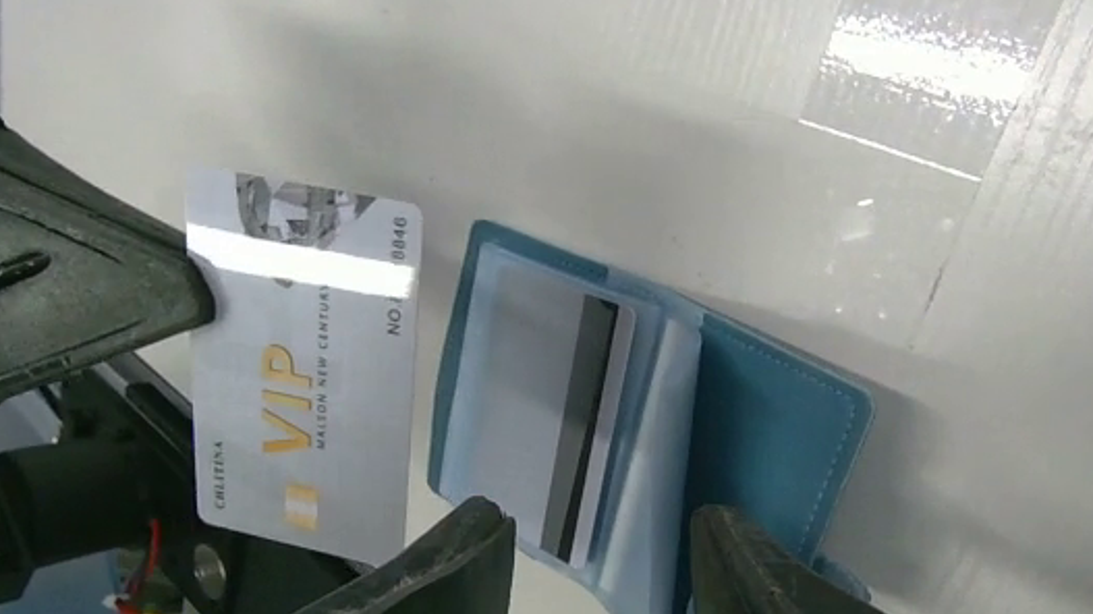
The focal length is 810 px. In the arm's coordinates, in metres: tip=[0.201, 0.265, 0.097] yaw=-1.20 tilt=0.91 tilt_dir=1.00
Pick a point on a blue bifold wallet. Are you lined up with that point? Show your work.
Blue bifold wallet: at (774, 409)
Spot straight below the gripper: (794, 452)
Error right in the image: about -0.005 m
Error up in the image: about 0.011 m
Image right, in the arm's axes = (cos(yaw), sin(yaw)) = (cos(-1.20), sin(-1.20)) = (0.362, -0.932)
Image up, in the arm's axes = (-sin(yaw), cos(yaw)) = (0.932, 0.362)
Move = error right * image right + error up * image up = -0.005 * (0.362, -0.932) + 0.011 * (0.932, 0.362) = (0.008, 0.009) m
Goal = tip + move = (0.201, 0.265) + (0.008, 0.009) = (0.209, 0.274) m
Length of the move = sqrt(0.008^2 + 0.009^2) = 0.012 m
Lined up (within 0.02 m)? 0.012 < 0.02, so yes
